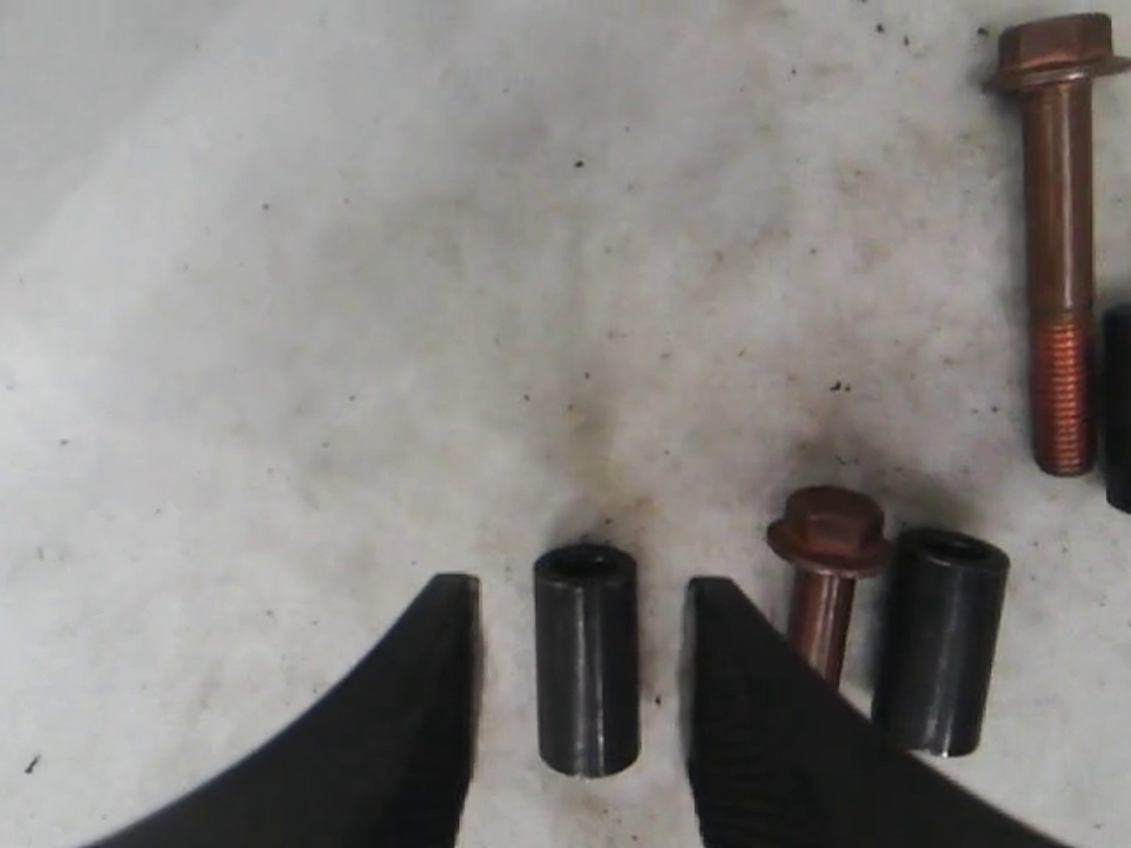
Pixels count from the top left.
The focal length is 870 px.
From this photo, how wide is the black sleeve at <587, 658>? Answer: I'd put it at 1.7 cm.
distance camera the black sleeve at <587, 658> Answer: About 14.2 cm.
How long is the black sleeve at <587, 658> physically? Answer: It's 3.8 cm long.
